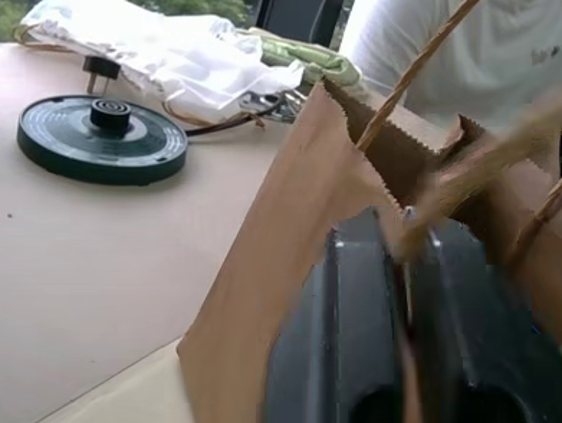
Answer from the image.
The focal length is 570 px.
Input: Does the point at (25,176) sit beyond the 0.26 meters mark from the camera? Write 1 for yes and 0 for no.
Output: 1
